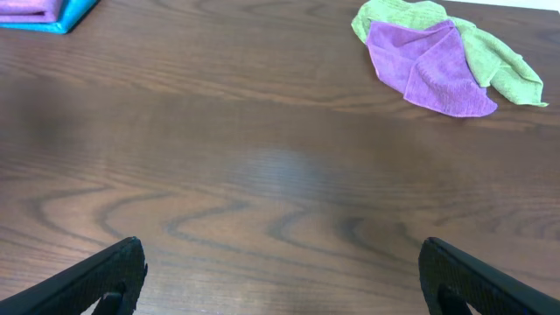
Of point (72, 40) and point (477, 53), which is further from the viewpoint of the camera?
point (72, 40)

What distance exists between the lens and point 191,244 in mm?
366

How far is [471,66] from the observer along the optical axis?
0.471 meters

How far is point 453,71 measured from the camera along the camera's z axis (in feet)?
1.561

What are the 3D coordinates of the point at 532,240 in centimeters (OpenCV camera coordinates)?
(34.7, 11.4, 38.3)

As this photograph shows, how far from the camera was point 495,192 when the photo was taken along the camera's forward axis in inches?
16.36

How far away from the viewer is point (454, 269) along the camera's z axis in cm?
7.6

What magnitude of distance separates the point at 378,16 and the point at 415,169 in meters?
0.312

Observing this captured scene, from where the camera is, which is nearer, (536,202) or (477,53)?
(536,202)

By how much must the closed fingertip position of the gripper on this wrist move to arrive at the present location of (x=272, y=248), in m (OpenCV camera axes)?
(-0.006, 0.085, 0.272)

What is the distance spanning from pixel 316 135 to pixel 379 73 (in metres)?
0.174

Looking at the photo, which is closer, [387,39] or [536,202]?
[536,202]

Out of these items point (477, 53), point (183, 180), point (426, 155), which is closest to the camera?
point (183, 180)

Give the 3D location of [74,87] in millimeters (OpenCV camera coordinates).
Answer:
(-348, -117, 483)

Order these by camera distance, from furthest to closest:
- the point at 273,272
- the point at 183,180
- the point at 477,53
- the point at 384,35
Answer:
the point at 384,35 → the point at 477,53 → the point at 183,180 → the point at 273,272

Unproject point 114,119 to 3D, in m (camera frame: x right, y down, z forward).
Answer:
(-0.263, -0.059, 0.455)

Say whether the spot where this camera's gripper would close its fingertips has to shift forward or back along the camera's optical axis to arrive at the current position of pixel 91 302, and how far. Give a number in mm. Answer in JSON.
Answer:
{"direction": "back", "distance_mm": 24}

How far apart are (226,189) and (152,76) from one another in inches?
10.16

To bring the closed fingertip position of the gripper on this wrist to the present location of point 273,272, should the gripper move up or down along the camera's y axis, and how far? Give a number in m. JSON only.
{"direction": "down", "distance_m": 0.110}

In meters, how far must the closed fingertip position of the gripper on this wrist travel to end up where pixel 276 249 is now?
0.285

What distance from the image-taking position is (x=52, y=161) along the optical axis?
1.363 feet

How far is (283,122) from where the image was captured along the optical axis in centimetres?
46.1

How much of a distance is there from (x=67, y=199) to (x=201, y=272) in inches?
8.53

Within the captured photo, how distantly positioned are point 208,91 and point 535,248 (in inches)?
20.95

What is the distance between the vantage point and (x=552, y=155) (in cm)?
44.8

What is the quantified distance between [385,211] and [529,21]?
1.904 feet

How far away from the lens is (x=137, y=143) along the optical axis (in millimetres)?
435
